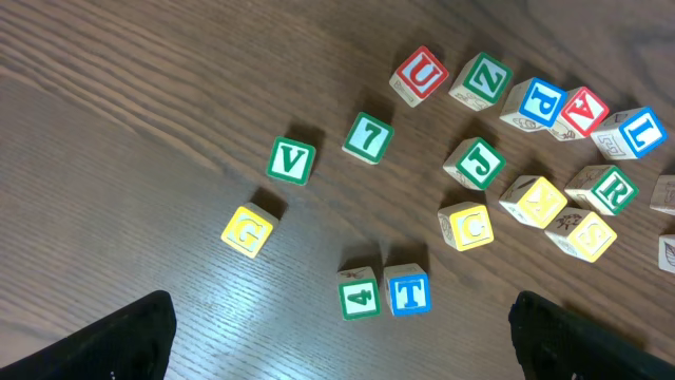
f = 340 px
**Question:** Does moving the yellow-edged wooden cube @ (533, 201) rightward, as the camera sees it, eat into the gap between it and the yellow cube @ (251, 225)?
**Answer:** no

**Question:** Should I advise someone starting from the B-sided cube @ (475, 164) to search to the left in the image for the yellow cube @ (251, 225)?
**Answer:** yes

**Question:** Is the right half of the image free of the yellow-edged wooden cube @ (533, 201)?
**Answer:** no

